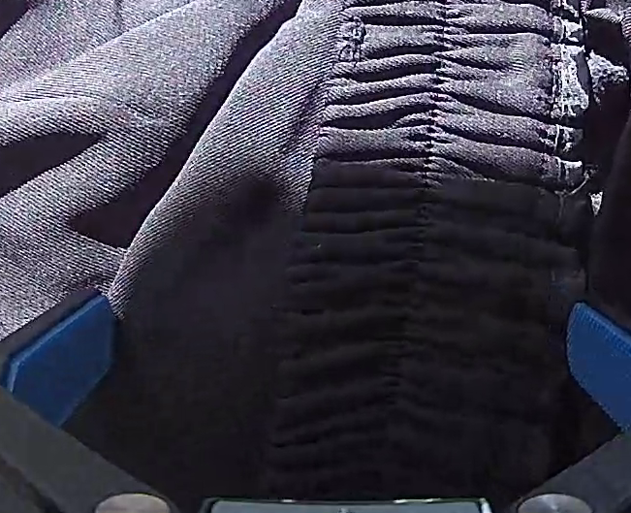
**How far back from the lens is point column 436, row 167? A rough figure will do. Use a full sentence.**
The range from the camera to point column 436, row 167 is 16 cm.

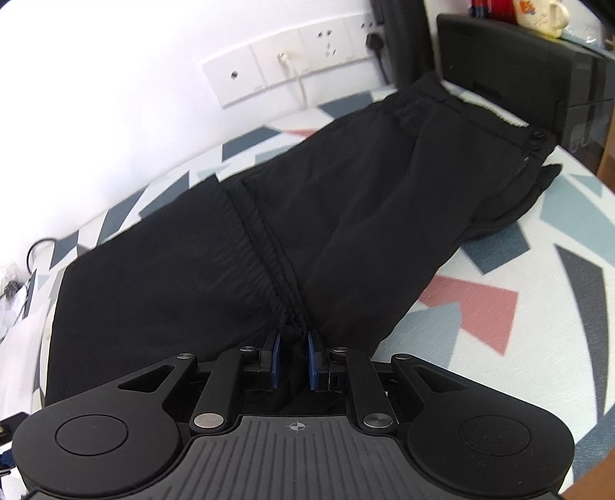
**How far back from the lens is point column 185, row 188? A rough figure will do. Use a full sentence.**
The range from the camera to point column 185, row 188 is 42 cm.

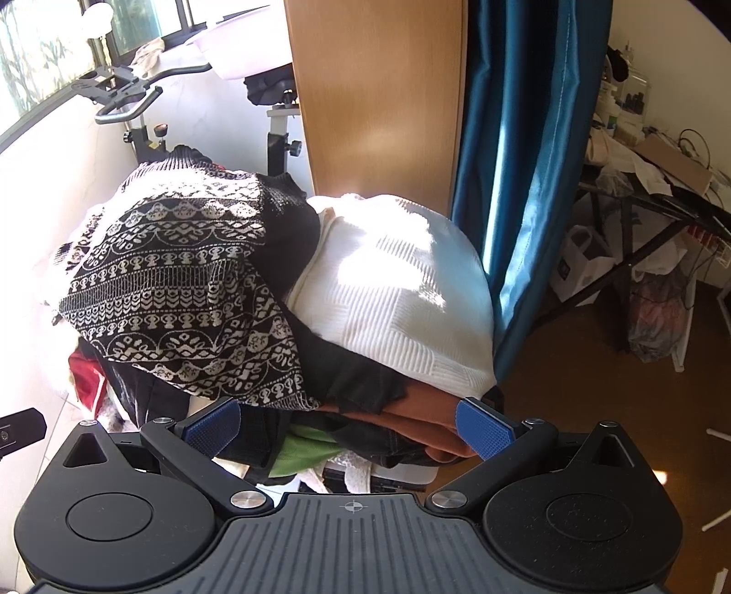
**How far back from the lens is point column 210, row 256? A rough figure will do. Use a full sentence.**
The range from the camera to point column 210, row 256 is 41 cm.

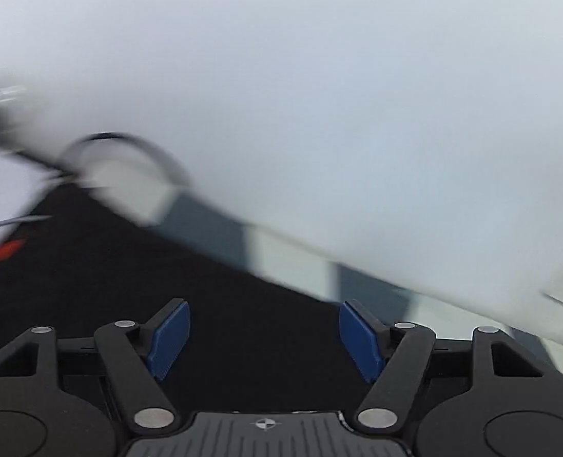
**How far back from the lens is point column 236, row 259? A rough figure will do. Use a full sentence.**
The range from the camera to point column 236, row 259 is 34 cm.

